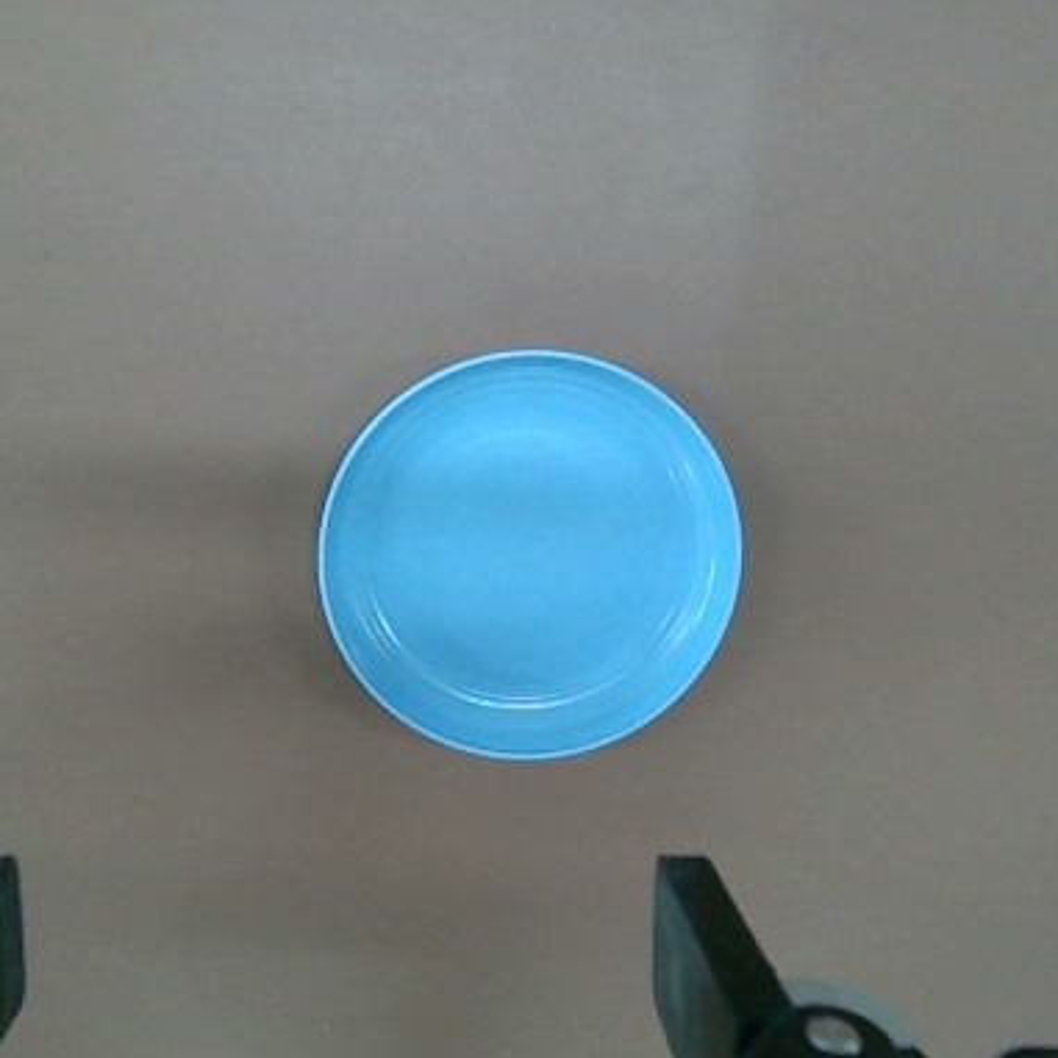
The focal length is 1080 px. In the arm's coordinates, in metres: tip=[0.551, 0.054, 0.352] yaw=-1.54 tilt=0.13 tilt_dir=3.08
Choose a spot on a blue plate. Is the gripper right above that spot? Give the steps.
Blue plate: at (531, 517)
Going straight down, the gripper lands at: (394, 444)
Gap right in the image ≈ 0.065 m
Gap up in the image ≈ -0.039 m
Image right, in the arm's axes = (cos(yaw), sin(yaw)) = (cos(-1.54), sin(-1.54)) = (0.031, -1.000)
Image up, in the arm's axes = (-sin(yaw), cos(yaw)) = (1.000, 0.031)
Move = gap right * image right + gap up * image up = 0.065 * (0.031, -1.000) + (-0.039) * (1.000, 0.031) = (-0.037, -0.066) m
Goal = tip + move = (0.551, 0.054) + (-0.037, -0.066) = (0.514, -0.012) m
Distance to move = sqrt((-0.037)^2 + (-0.066)^2) = 0.076 m
Lined up (within 0.02 m)? 0.076 >= 0.02, so no
